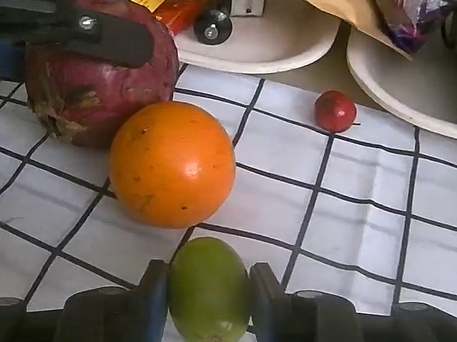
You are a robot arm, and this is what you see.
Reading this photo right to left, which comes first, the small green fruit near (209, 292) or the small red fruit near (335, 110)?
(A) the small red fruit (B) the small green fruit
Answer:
A
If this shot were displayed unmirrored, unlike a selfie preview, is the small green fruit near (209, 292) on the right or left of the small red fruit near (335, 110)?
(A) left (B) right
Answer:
A
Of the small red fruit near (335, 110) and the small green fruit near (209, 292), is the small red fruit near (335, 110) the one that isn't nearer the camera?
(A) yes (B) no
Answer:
A
